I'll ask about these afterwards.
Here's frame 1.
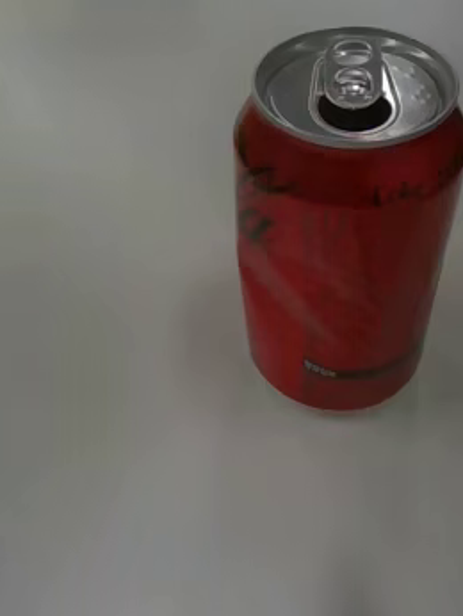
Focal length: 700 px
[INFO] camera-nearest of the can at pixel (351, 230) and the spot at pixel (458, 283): The can at pixel (351, 230)
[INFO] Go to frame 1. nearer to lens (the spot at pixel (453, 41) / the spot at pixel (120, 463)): The spot at pixel (120, 463)
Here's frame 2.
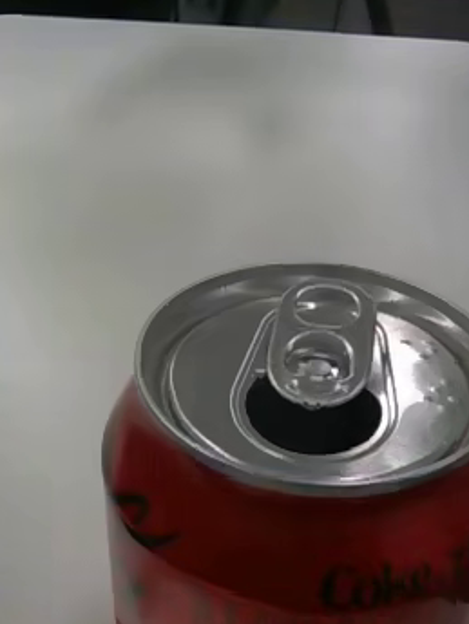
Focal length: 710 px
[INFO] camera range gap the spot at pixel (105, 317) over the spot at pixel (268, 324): 8.8 inches
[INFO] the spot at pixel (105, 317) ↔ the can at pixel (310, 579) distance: 10.4 inches
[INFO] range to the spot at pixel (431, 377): 4.2 inches
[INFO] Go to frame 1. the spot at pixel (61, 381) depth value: 10.9 inches
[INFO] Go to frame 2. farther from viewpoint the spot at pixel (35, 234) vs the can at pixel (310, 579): The spot at pixel (35, 234)
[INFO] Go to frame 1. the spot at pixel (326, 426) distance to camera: 10.1 inches
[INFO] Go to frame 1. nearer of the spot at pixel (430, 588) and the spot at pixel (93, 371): The spot at pixel (430, 588)
